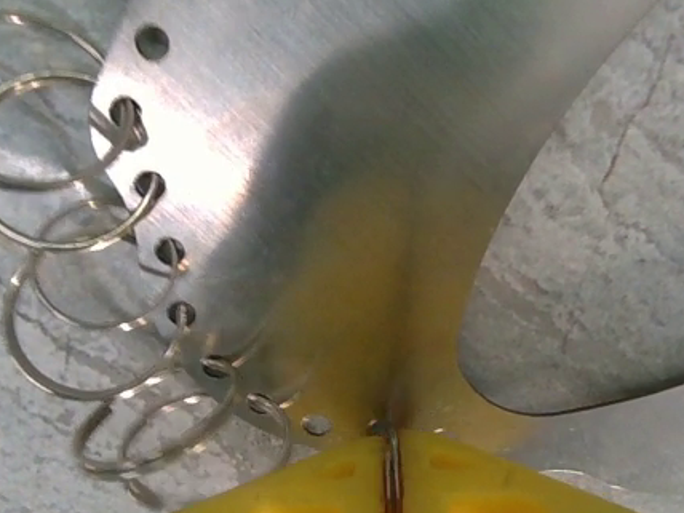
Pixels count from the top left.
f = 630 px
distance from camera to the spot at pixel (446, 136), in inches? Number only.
3.2
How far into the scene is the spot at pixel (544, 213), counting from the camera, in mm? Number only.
84
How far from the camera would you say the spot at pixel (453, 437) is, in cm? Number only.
9.8
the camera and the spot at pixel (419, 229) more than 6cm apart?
Yes.
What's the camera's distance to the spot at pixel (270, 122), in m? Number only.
0.082
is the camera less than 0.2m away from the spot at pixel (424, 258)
Yes.
